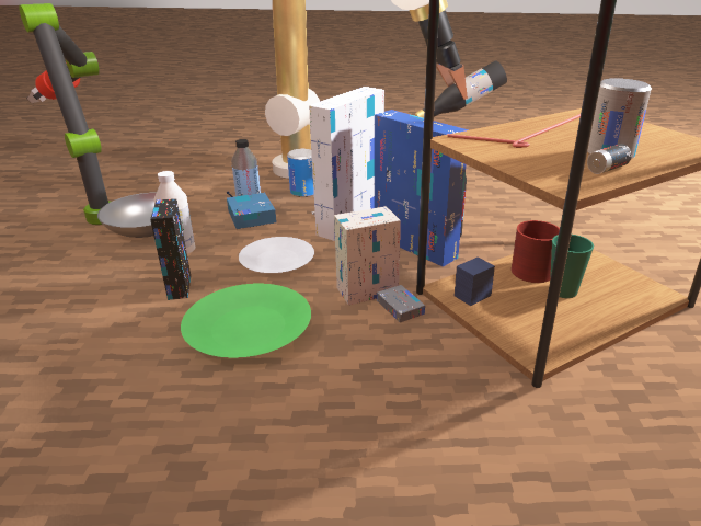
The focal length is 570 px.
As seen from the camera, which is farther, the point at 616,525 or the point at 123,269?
the point at 123,269

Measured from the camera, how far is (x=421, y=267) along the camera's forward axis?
3.491ft

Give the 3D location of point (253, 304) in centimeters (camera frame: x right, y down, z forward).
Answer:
(-17.8, 7.6, 107.0)

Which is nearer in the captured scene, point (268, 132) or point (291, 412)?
point (291, 412)

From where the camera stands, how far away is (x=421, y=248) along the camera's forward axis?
3.424 feet

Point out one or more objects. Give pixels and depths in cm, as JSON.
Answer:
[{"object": "bottle", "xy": [244, 170], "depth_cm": 143.0}, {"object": "cup", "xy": [573, 264], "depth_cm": 99.8}, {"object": "box", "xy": [251, 210], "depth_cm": 135.5}]

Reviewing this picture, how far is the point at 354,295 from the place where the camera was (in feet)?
3.483

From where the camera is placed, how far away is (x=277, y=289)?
3.551 ft

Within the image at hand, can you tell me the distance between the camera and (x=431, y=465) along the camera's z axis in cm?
74.1

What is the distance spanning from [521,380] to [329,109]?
641mm

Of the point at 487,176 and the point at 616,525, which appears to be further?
the point at 487,176

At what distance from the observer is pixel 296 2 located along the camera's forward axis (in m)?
1.419

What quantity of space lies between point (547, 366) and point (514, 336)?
0.278ft

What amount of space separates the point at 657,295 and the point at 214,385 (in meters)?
0.818

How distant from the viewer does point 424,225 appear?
3.344ft

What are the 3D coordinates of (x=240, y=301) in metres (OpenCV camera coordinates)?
(-0.202, 0.072, 1.072)

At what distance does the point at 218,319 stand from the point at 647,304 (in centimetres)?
78.7

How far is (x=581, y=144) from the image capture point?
66.7 cm
